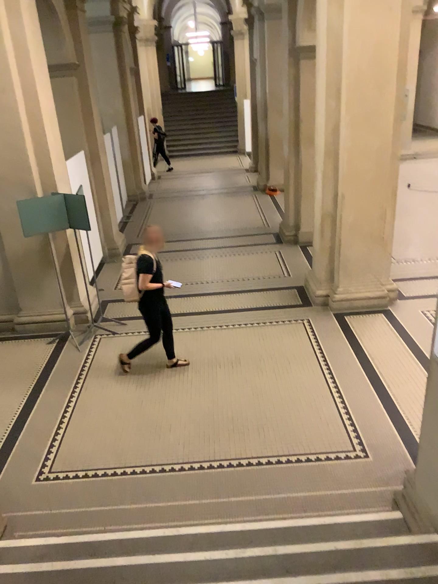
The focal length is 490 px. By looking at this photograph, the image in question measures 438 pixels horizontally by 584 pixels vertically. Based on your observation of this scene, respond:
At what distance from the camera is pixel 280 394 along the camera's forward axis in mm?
4777

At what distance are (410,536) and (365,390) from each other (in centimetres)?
187

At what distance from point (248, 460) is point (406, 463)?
4.11ft

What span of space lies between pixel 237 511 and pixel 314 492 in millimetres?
615

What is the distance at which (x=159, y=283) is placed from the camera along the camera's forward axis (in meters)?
4.82

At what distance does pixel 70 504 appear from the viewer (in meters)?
3.71

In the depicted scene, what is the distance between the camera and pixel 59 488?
385 centimetres

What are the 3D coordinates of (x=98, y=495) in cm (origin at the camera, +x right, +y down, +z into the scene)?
(-93, 163, 377)

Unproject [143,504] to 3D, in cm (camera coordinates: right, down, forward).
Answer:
(-56, 164, 365)

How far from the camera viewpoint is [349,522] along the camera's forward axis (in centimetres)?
322

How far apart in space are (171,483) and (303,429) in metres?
1.26

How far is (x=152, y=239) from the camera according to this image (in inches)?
189

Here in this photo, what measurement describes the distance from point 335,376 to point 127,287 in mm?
2295

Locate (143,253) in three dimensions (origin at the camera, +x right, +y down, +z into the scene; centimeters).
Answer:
(-73, -32, 477)

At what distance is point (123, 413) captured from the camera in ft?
15.3

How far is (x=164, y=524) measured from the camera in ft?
11.0

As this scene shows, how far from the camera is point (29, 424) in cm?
458
